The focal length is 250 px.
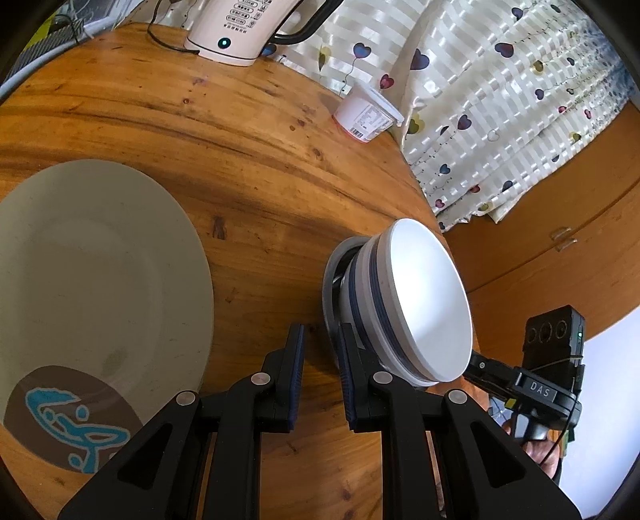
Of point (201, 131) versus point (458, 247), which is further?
point (458, 247)

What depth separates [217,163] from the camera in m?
0.182

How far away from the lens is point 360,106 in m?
0.344

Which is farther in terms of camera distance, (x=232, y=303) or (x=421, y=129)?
(x=421, y=129)

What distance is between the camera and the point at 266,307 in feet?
0.516

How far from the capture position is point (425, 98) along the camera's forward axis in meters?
0.470

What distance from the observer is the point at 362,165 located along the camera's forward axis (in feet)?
1.172

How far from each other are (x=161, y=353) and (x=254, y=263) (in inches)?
3.69

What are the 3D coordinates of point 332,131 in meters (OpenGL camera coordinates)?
(0.023, 0.223, -0.356)

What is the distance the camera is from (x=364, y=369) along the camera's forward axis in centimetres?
8.5

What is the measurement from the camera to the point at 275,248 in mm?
183

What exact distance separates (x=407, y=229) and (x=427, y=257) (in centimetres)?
3.1

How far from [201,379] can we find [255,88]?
0.369m

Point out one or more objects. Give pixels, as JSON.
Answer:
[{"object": "beige plate", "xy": [100, 272]}]

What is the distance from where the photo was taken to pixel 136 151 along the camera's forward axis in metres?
0.135

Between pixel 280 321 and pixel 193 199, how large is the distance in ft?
0.348

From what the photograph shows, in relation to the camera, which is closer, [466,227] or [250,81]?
[250,81]

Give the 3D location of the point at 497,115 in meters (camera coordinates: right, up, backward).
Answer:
(0.641, 0.547, -0.576)
